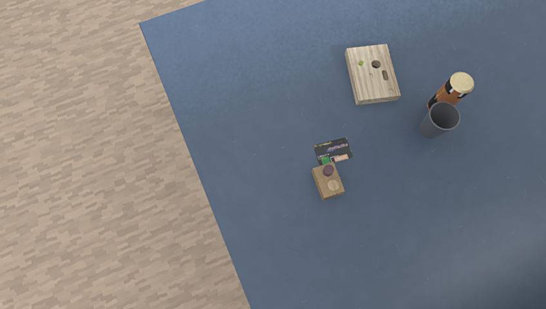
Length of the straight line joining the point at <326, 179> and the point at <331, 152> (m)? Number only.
0.08
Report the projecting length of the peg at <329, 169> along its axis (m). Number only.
0.02
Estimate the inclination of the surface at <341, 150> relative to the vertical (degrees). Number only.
90
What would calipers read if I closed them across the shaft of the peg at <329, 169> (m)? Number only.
0.02
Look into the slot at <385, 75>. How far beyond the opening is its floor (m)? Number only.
0.02
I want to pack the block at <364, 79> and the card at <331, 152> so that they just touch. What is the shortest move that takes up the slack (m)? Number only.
0.09
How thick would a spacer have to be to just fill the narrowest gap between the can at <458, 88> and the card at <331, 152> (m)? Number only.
0.22
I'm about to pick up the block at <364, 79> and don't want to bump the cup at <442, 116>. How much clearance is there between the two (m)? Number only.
0.08
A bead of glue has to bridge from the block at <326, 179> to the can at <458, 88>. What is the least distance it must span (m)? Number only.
0.29
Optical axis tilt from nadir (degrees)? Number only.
18
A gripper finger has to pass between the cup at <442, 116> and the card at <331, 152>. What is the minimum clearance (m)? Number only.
0.18
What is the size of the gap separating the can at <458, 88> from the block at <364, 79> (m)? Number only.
0.07
